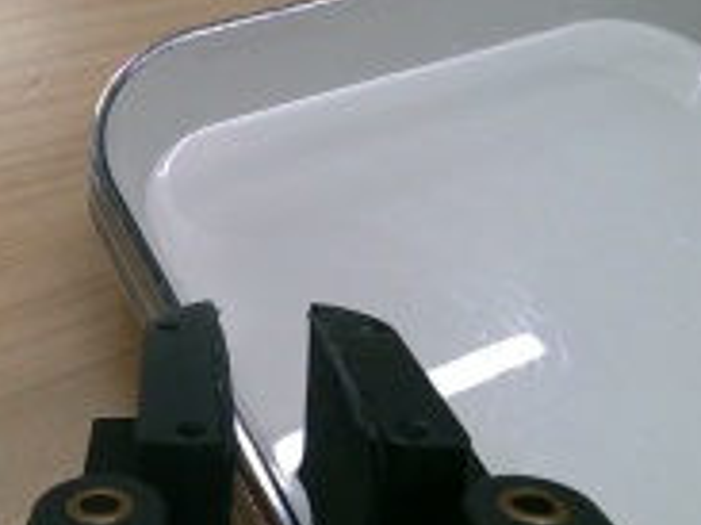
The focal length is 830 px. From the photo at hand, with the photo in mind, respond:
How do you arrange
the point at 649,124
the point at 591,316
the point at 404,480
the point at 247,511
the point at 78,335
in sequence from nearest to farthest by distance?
1. the point at 404,480
2. the point at 247,511
3. the point at 78,335
4. the point at 591,316
5. the point at 649,124

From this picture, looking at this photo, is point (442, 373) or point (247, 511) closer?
point (247, 511)

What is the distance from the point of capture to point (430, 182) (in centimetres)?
17.8

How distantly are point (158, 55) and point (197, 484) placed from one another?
0.098 metres

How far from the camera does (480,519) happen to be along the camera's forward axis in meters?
0.069

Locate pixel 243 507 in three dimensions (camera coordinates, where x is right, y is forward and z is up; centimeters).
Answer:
(-1.3, 9.7, -2.9)

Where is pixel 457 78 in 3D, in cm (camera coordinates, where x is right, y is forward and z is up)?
(2.3, 19.7, 4.1)

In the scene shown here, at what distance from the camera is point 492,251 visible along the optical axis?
0.172m

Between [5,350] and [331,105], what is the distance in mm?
87

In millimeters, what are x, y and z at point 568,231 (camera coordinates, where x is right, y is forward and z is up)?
(42, 179, 6)

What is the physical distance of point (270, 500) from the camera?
93mm

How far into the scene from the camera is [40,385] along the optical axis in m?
0.135

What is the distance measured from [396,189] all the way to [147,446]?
11.2cm

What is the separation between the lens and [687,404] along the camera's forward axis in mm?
157

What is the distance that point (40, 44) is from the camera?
0.186m

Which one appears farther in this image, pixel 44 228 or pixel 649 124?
pixel 649 124

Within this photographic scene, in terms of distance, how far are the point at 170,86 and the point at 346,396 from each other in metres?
0.094

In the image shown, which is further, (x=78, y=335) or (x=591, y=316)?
(x=591, y=316)

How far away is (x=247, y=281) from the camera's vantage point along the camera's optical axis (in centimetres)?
15.0

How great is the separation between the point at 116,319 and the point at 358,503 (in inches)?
3.24

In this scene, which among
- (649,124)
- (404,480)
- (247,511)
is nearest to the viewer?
(404,480)

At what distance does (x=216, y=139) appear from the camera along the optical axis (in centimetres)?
17.0

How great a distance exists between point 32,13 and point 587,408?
14.9 centimetres
